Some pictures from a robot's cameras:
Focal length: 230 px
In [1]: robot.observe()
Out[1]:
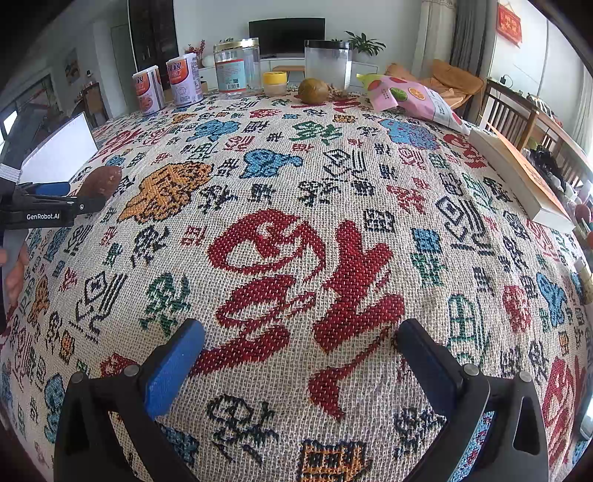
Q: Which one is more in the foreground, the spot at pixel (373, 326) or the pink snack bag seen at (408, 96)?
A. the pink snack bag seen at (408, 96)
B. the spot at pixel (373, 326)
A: B
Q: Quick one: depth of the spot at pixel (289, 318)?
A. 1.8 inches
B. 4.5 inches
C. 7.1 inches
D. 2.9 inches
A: B
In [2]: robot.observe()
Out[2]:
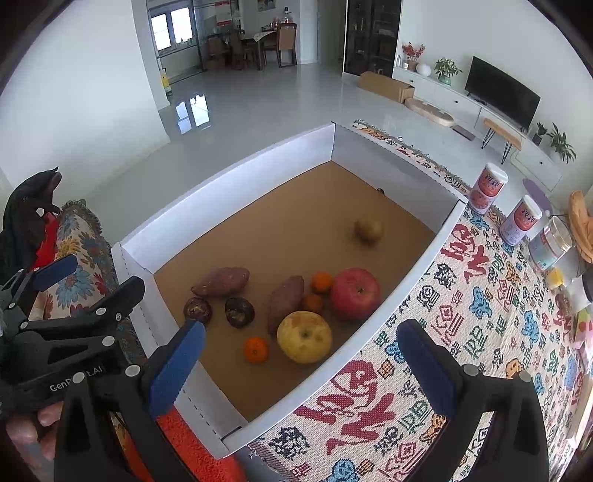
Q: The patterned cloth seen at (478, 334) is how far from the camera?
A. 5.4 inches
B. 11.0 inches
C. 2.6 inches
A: B
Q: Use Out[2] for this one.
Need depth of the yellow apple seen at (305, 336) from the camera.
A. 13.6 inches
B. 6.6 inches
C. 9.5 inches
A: C
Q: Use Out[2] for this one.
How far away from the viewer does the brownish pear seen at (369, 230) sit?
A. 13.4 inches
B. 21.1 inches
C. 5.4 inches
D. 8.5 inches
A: A
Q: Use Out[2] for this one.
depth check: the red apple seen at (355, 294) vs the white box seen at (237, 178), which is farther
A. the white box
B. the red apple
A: A
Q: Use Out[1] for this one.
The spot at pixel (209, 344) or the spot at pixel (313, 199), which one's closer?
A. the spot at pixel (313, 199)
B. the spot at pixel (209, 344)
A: B
